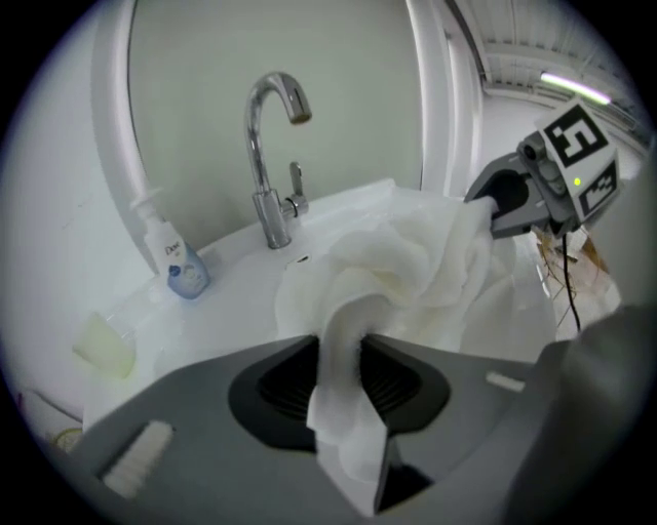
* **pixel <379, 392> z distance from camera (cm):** 7.1
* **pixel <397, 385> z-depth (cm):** 5.7
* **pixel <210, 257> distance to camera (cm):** 25.2
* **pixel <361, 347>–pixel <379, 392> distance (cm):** 2.9
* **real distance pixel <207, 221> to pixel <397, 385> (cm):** 48.2
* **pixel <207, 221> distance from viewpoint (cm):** 33.9
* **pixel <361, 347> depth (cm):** 9.0
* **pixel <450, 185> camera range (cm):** 107.8
